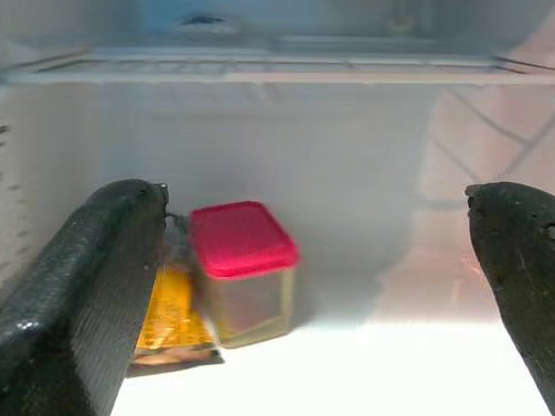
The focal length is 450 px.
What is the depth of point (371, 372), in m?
0.288
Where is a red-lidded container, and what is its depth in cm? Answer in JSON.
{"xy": [247, 255], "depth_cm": 29.8}
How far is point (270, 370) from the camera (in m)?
0.290
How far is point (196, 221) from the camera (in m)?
0.344
